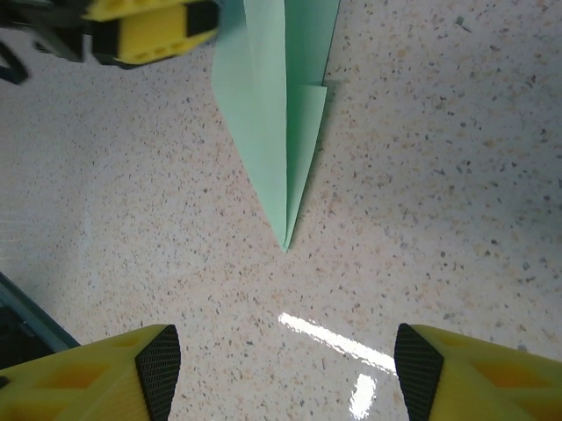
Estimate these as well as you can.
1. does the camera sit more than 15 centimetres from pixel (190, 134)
yes
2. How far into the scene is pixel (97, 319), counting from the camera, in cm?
34.3 centimetres
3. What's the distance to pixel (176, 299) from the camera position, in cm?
26.9 centimetres
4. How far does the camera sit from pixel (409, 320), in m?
0.164 metres
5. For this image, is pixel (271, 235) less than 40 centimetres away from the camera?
yes
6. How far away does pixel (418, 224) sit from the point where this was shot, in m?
0.163 metres
